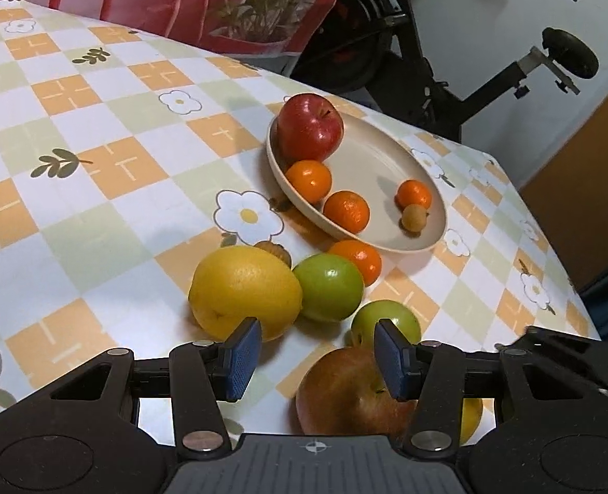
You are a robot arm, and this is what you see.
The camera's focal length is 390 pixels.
* **the small brown fruit at column 413, row 217 depth (from camera):** 35.7cm
* **the large lemon at column 245, row 292 depth from viewpoint:** 19.4cm
* **farther item, the dark red apple at column 351, row 396 vs the exercise bike at column 404, row 80:** the exercise bike
* **the beige plate at column 380, row 162 camera depth:** 42.4cm
* **the beige plate at column 380, row 162 ↔ the flowered checked tablecloth at column 40, row 175 distance:** 34.0cm
* **camera depth of the point at column 321, row 107:** 32.8cm
* **the point at column 362, row 92 distance from viewpoint:** 146.2cm
* **the flowered checked tablecloth at column 40, row 175 z distance from camera:** 22.8cm
